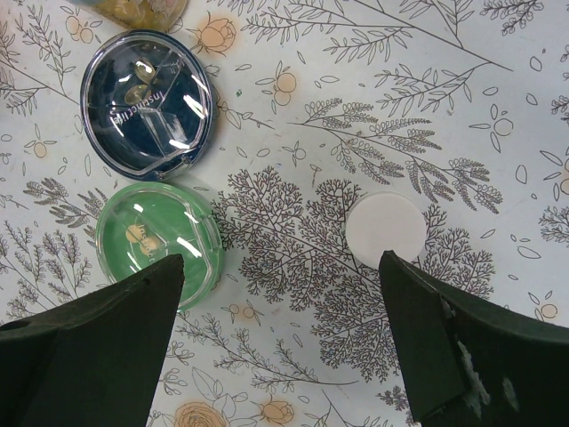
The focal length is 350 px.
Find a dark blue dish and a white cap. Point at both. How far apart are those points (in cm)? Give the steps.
Dark blue dish: pixel (151, 133), depth ~ 18.3 cm
White cap: pixel (384, 221), depth ~ 17.1 cm
Offset across the image ~ 12.7 cm
Depth offset = 18.3 - 17.1 = 1.2 cm
Total distance = sqrt(offset across the image**2 + depth offset**2) = sqrt(12.7**2 + 1.2**2) = 12.8 cm
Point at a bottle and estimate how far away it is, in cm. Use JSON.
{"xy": [158, 15], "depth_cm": 16.9}
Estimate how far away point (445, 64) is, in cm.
16.2
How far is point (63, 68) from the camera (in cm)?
20.2
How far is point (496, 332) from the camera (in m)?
0.069
